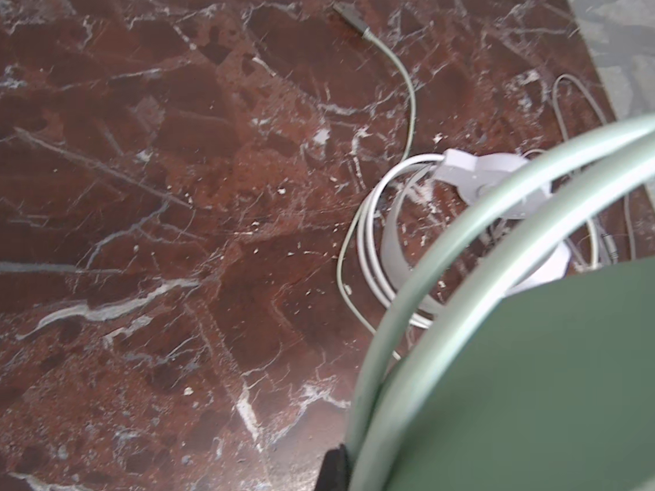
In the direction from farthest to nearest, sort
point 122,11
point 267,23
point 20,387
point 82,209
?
point 267,23 > point 122,11 > point 82,209 > point 20,387

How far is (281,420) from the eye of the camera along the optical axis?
0.35m

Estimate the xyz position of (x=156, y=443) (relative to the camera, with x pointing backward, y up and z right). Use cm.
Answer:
(-31.5, -14.5, -13.2)

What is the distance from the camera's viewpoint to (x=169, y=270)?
34.7 cm

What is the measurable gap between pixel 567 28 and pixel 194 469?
2.653 feet

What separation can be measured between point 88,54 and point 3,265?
18.4cm

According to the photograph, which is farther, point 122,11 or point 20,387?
point 122,11

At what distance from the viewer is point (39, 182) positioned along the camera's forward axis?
1.089 ft

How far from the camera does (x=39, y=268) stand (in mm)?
318

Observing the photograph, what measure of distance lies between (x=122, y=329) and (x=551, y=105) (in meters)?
0.63

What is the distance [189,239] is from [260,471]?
0.20 m

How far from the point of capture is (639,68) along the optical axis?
0.65 metres

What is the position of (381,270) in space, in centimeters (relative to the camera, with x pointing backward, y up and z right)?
(-40.9, -2.5, 5.9)

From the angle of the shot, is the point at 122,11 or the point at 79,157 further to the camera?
the point at 122,11

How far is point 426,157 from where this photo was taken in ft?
1.35

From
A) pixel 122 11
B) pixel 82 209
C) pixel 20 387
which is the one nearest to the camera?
pixel 20 387

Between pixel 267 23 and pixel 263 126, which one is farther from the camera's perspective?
pixel 267 23

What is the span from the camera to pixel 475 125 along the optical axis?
1.693ft

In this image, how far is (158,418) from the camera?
0.32 metres

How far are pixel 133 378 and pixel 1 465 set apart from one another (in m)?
0.09

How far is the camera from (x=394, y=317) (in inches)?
3.32

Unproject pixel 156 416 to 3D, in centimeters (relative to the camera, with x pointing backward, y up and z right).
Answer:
(-31.9, -12.6, -13.3)

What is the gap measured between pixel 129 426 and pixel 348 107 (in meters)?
0.36
